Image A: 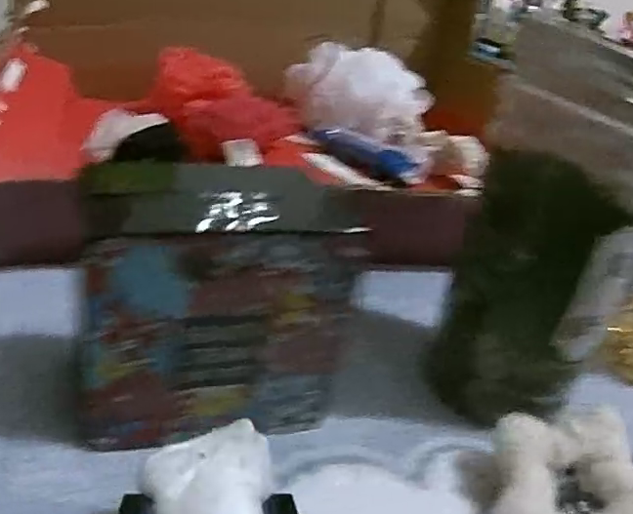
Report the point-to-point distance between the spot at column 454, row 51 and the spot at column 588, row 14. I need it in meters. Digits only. 1.258
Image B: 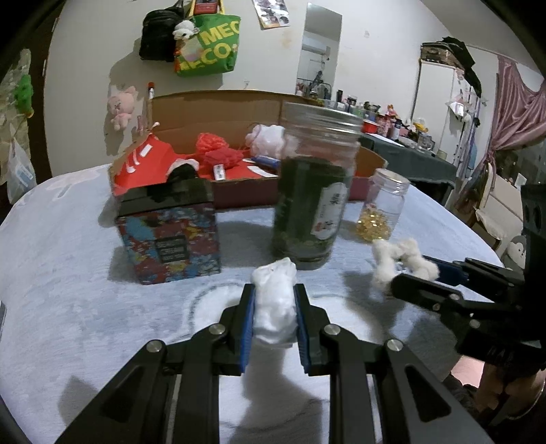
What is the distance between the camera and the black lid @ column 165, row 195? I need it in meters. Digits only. 0.125
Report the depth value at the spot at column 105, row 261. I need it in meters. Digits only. 0.148
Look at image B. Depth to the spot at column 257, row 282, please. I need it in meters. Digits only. 0.116
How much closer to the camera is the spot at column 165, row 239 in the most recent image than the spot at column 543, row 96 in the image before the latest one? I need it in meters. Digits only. 0.033
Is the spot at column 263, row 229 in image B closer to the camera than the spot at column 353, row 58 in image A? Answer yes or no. yes
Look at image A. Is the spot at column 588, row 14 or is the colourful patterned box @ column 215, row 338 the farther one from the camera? spot at column 588, row 14
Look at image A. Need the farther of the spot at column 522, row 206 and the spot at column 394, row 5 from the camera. spot at column 394, row 5
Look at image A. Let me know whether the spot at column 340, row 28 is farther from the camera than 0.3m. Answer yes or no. yes
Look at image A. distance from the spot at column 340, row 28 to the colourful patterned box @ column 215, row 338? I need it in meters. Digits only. 0.395
